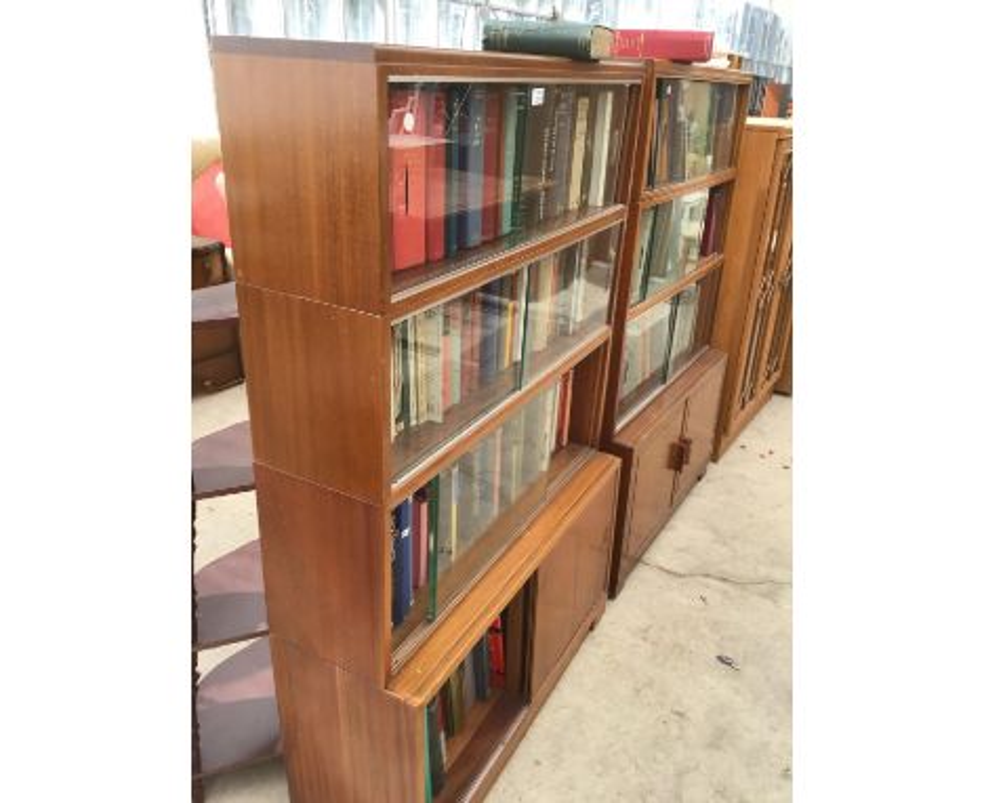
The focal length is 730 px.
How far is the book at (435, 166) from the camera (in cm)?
128.2
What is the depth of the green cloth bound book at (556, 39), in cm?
144.7
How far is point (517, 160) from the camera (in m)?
1.503
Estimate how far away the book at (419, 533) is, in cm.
148.1
